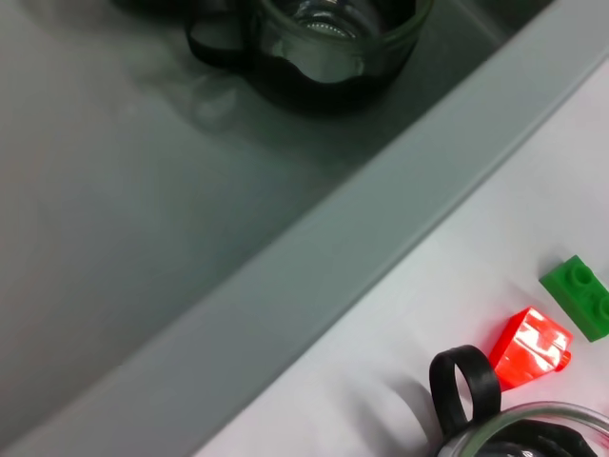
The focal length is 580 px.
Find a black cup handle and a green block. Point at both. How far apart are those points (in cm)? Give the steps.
Black cup handle: pixel (472, 362), depth ≈ 18.3 cm
Green block: pixel (572, 283), depth ≈ 23.0 cm
Gap in the image plane ≈ 5.7 cm
Depth gap = 23.0 - 18.3 = 4.7 cm
Total distance = sqrt(gap in the image plane^2 + depth gap^2) = sqrt(5.7^2 + 4.7^2) = 7.4 cm
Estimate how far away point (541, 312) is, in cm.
23.2
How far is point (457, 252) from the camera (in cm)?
23.8
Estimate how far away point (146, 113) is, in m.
0.244
